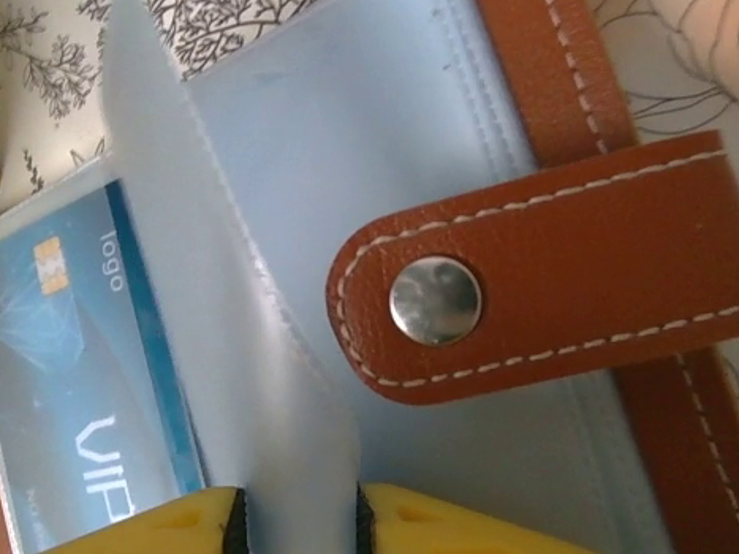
- wrist-cam gripper alignment to the blue credit card: left 4.3 centimetres, up 0.1 centimetres
- L/R offset from the gripper to the translucent pocket leaf: left 0.7 centimetres
- camera range to the translucent pocket leaf: 9.9 centimetres
- forward gripper travel left to the blue credit card: 3.6 centimetres
